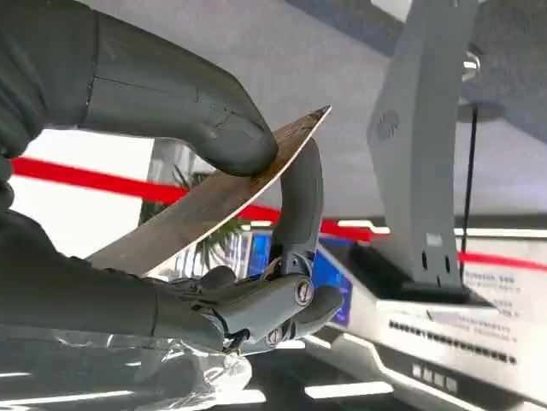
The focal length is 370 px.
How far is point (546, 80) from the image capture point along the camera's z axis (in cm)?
177.6

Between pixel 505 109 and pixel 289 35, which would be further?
pixel 505 109

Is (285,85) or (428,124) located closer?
(428,124)

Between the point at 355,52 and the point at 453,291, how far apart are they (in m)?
1.189

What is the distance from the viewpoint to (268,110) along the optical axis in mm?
2536

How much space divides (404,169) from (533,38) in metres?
0.966

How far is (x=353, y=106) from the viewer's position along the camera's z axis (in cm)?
233.1

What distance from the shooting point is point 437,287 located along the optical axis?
40.11 inches

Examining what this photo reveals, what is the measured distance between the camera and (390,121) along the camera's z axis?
1.171 metres

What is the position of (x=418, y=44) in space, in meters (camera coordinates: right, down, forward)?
(0.443, -0.494, 1.140)

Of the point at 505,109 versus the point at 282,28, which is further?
the point at 505,109

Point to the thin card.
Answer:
[202,215]

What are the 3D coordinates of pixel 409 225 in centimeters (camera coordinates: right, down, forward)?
(37.5, 5.6, 102.6)

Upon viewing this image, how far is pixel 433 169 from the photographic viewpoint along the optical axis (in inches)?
44.17

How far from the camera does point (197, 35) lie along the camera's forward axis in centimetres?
174.3

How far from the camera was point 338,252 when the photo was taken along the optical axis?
1123 millimetres

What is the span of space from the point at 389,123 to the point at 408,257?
1.417 ft

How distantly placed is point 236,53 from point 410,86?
1.035 m
